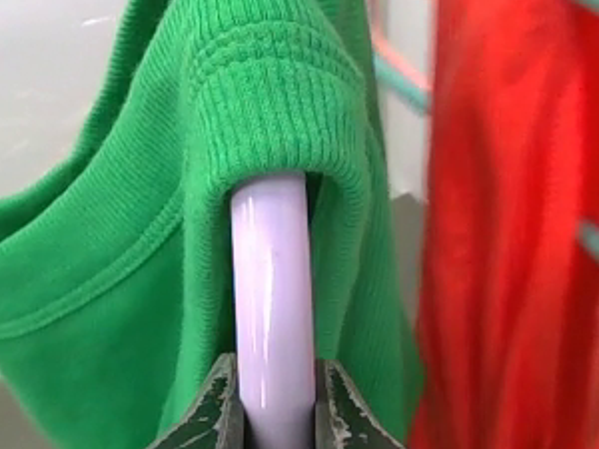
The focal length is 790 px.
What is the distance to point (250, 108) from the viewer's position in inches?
4.59

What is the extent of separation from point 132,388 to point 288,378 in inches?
3.47

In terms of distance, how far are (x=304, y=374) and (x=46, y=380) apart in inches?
3.89

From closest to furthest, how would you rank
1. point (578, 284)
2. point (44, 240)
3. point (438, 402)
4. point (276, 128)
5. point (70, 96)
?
point (276, 128), point (44, 240), point (578, 284), point (438, 402), point (70, 96)

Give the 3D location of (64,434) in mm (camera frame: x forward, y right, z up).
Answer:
(201, -61, -55)

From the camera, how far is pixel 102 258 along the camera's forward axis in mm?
167

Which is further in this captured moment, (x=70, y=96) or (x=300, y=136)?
(x=70, y=96)

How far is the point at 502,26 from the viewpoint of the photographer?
0.189 meters

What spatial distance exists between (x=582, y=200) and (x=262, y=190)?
0.123 meters

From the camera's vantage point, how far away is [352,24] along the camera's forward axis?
169 millimetres

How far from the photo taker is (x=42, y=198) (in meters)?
0.187

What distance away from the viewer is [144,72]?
14.3 cm

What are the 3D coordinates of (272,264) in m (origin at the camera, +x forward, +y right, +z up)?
(0.113, -0.004, -0.006)

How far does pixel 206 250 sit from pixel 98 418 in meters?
0.088

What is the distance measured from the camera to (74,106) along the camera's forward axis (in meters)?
0.651

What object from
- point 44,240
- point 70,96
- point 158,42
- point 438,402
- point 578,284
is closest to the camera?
point 158,42

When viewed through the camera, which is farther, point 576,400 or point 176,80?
point 576,400

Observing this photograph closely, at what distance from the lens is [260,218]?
11.5 centimetres

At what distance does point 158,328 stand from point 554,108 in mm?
110

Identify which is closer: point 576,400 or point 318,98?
point 318,98

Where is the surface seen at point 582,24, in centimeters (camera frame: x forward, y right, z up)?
(18.2, 6.5, 4.6)

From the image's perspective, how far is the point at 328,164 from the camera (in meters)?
0.117
